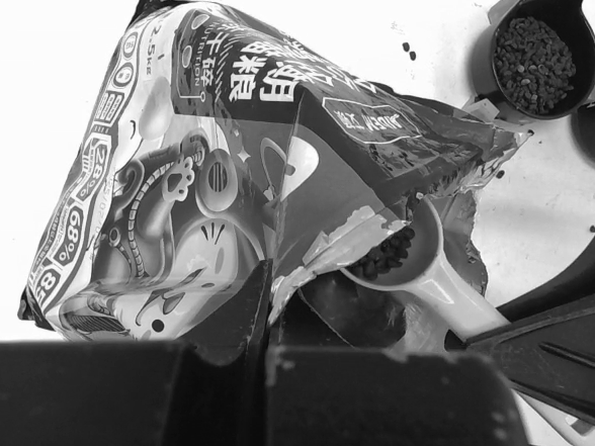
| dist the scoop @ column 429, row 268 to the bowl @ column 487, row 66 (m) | 0.313 |
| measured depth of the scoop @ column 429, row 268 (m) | 0.192 |
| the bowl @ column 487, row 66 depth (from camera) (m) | 0.409 |
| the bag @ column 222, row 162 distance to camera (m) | 0.161 |
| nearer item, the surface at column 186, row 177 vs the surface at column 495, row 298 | surface at column 186, row 177 |
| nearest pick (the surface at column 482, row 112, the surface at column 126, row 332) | surface at column 126, row 332 |
